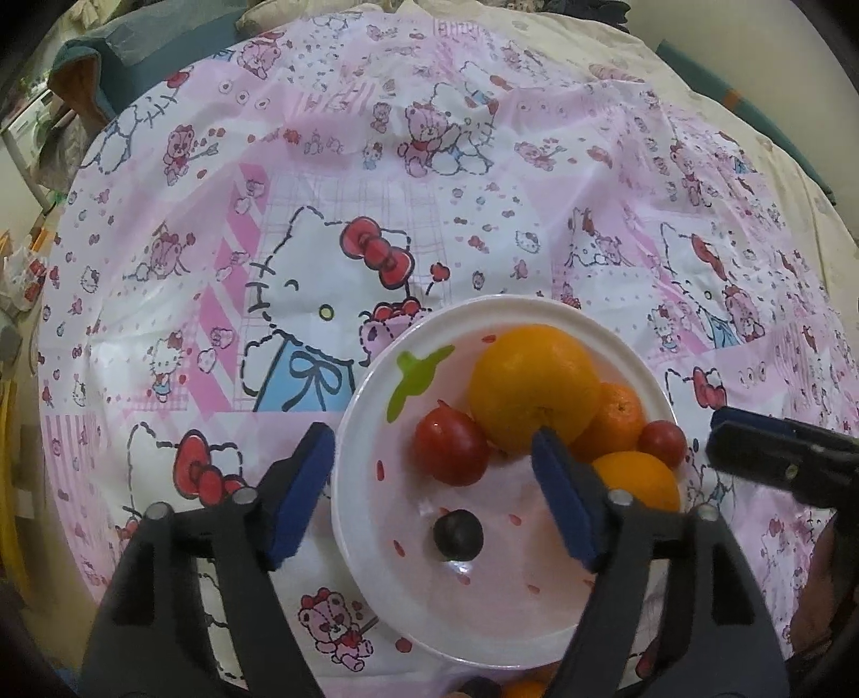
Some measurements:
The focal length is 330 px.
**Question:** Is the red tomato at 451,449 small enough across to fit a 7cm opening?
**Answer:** Yes

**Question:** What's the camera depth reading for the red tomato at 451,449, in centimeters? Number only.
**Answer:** 14.2

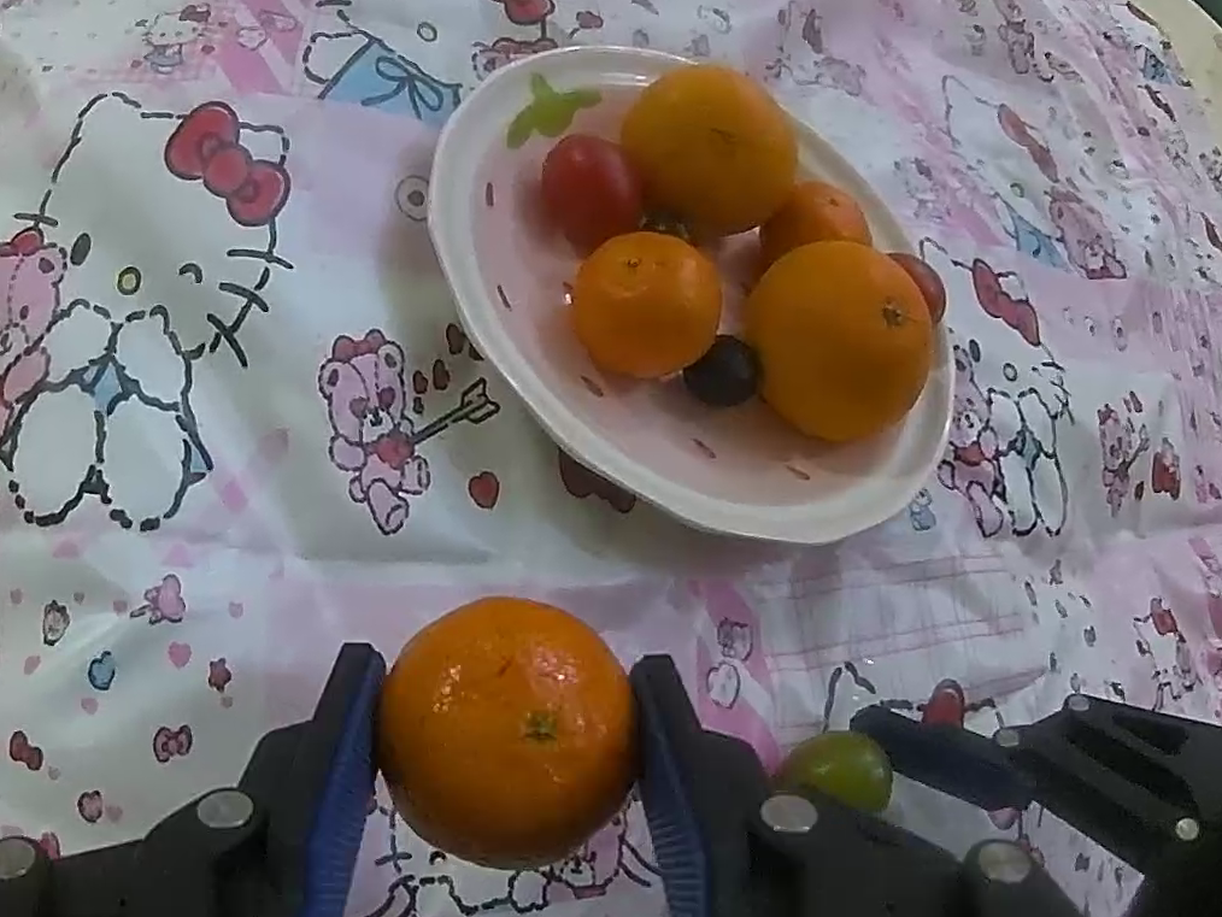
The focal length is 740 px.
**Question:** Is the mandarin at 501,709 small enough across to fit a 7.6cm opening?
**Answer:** Yes

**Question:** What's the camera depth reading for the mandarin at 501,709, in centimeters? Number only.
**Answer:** 10.0

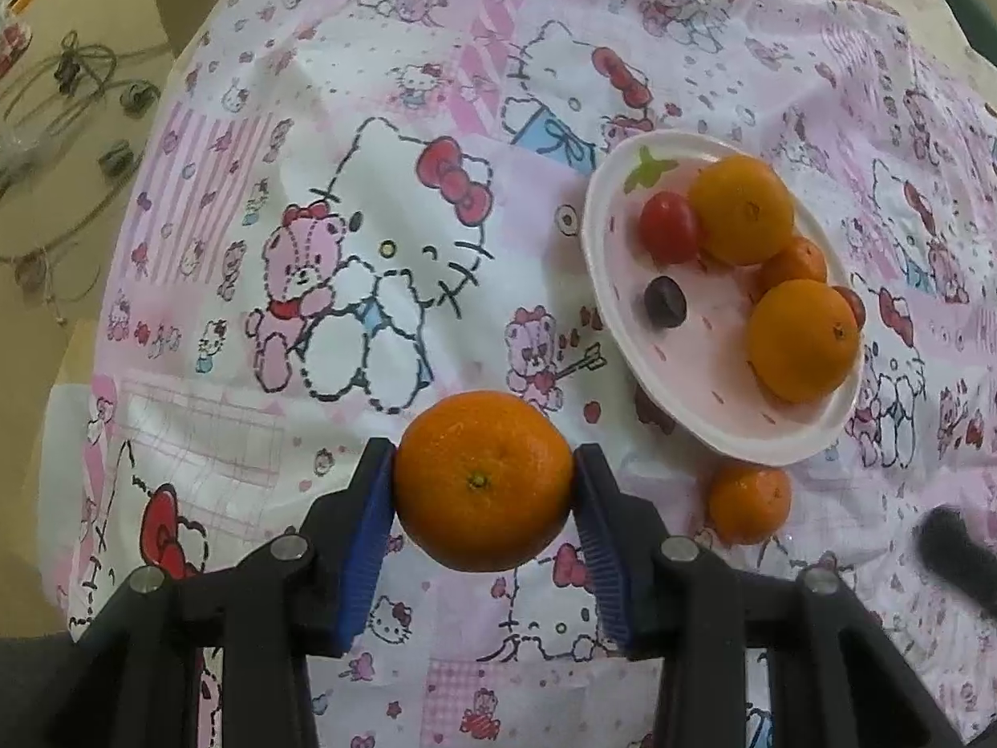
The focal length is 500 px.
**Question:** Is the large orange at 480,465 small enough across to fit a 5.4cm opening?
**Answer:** Yes

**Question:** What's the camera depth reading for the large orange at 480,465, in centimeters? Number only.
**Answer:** 10.3

